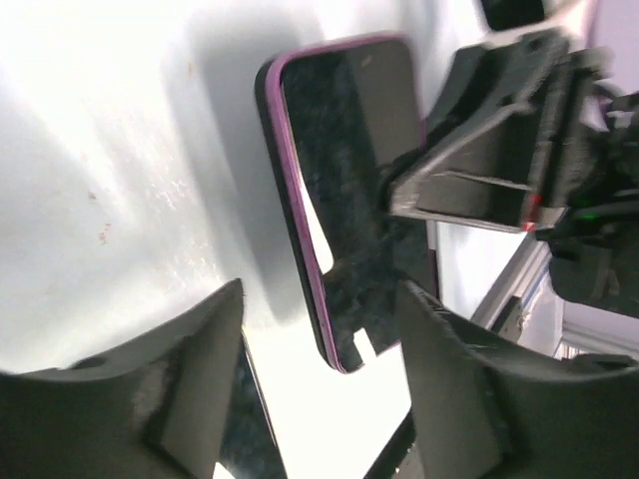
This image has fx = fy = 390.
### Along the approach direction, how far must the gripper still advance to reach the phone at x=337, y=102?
6.2 cm.

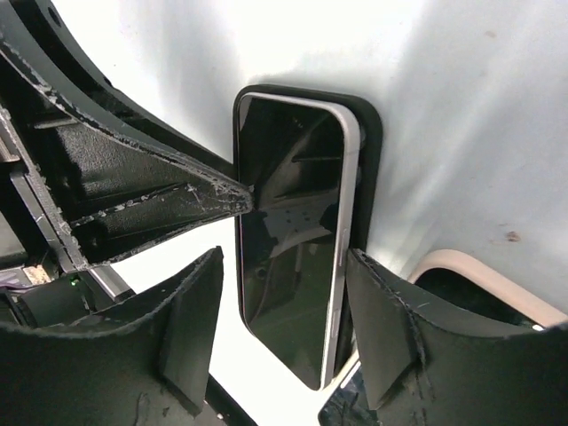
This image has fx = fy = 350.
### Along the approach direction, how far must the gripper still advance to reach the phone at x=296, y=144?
3.4 cm.

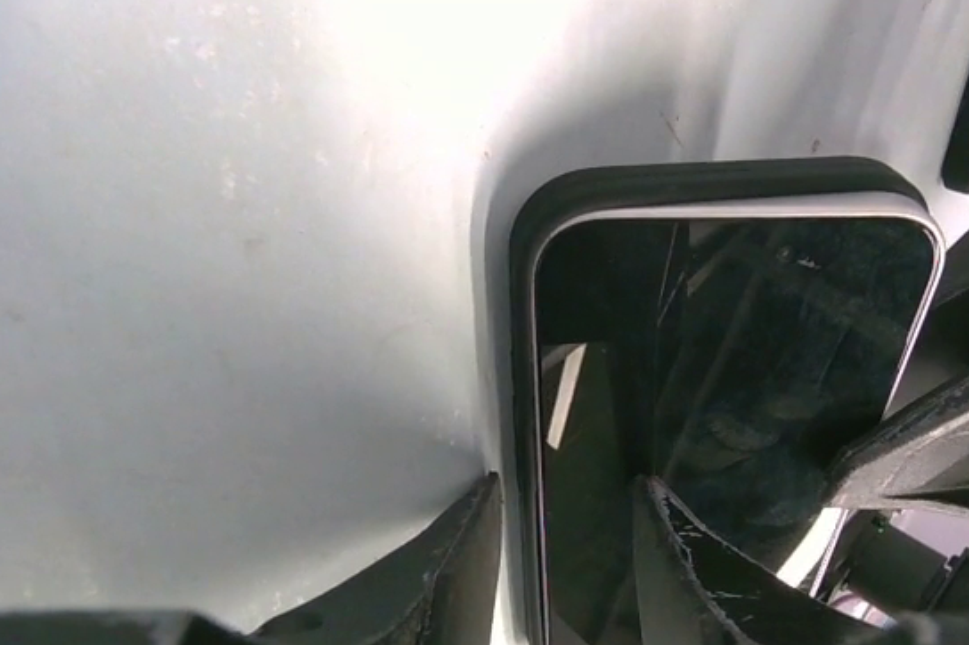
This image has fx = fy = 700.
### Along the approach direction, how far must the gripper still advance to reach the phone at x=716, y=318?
1.3 cm.

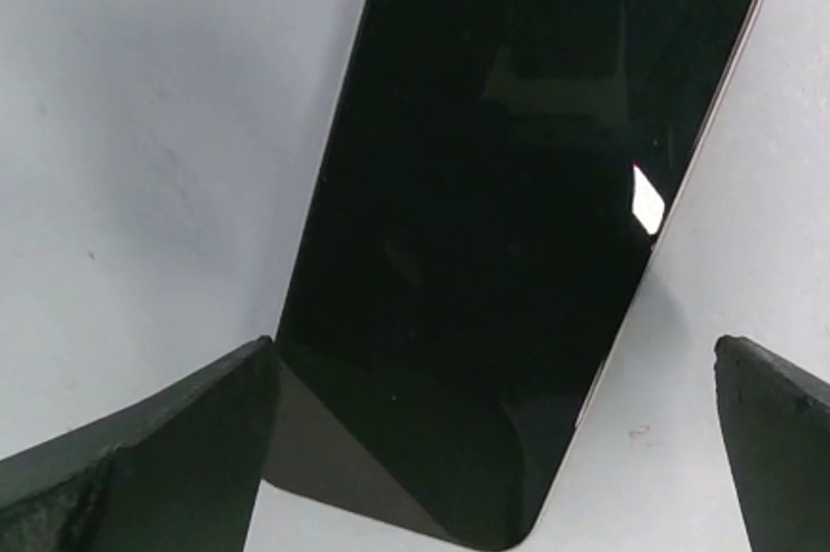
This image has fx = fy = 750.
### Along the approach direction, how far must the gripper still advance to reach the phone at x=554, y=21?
4.6 cm.

